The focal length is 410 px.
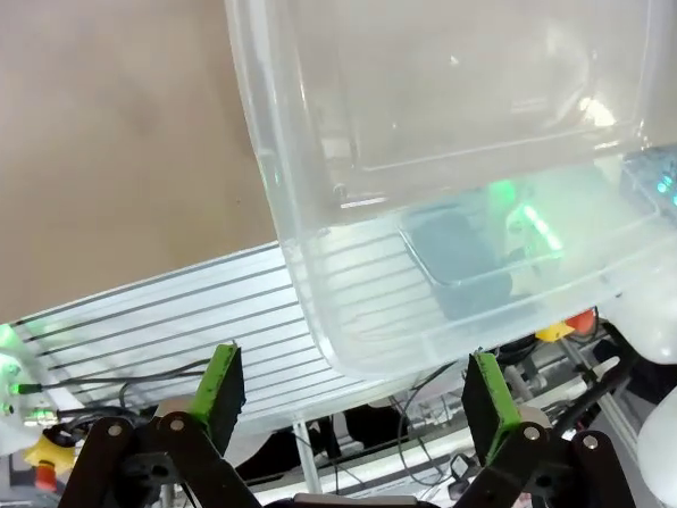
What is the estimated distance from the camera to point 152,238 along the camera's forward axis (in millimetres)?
221

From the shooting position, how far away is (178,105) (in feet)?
0.606

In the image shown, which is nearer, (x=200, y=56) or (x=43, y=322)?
(x=200, y=56)

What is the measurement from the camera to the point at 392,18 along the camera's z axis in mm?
202

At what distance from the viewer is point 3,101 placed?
138 mm

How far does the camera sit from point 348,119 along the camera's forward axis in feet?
0.764

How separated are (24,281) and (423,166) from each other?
0.880 feet

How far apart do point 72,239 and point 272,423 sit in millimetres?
517

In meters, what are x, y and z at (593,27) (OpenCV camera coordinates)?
(0.206, -0.181, 0.250)

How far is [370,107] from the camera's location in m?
0.233

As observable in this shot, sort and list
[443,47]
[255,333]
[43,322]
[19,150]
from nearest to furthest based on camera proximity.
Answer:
[19,150] < [443,47] < [43,322] < [255,333]

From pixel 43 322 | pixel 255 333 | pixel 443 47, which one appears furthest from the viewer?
pixel 255 333

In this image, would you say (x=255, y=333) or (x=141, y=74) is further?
(x=255, y=333)

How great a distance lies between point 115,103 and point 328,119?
0.117 meters

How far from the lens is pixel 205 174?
21.4cm

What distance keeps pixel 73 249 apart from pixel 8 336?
0.278 m

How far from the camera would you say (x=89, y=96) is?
16.0 centimetres

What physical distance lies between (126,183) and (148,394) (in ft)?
1.255

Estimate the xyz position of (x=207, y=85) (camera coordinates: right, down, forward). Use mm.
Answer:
(-64, -84, 186)

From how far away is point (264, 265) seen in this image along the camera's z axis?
419 millimetres

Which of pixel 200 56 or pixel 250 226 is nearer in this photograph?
pixel 200 56

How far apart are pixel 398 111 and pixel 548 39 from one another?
0.135 metres

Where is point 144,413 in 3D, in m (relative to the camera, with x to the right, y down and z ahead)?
(-0.265, 0.218, 0.493)
